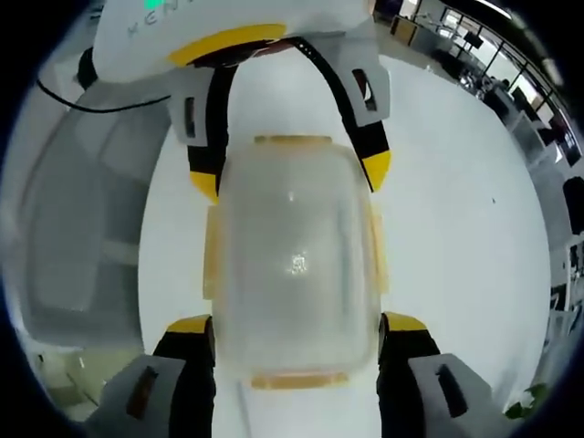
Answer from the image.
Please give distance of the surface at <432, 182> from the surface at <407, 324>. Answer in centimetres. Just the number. 23.9
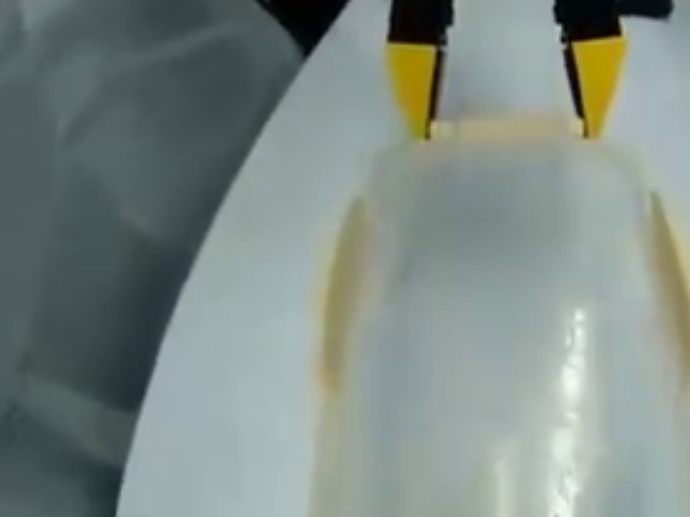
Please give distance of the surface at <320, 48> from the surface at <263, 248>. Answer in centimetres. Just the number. 25.5
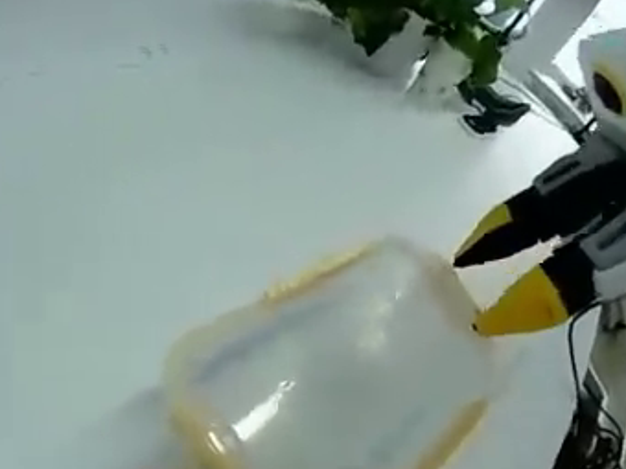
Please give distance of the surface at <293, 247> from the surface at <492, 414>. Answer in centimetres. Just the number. 20.1
